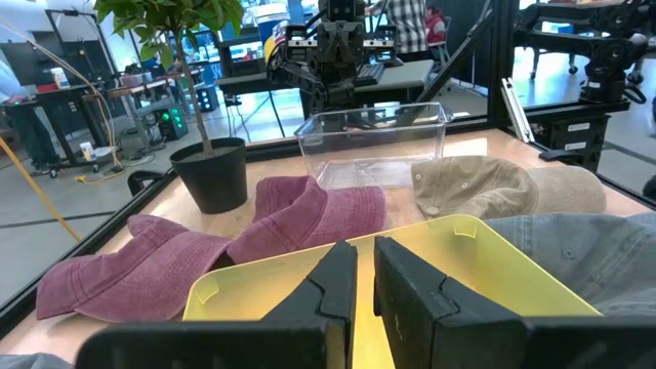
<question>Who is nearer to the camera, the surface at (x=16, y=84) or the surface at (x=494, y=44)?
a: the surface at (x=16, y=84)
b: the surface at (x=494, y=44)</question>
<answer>b: the surface at (x=494, y=44)</answer>
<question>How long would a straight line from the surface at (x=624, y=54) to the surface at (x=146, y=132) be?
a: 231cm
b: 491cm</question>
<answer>b: 491cm</answer>
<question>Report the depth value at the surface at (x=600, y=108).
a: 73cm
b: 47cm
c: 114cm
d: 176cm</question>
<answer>a: 73cm</answer>
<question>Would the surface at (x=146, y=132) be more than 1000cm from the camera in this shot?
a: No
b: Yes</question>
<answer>a: No</answer>
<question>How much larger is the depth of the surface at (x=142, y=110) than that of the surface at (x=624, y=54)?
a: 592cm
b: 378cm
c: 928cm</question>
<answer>b: 378cm</answer>
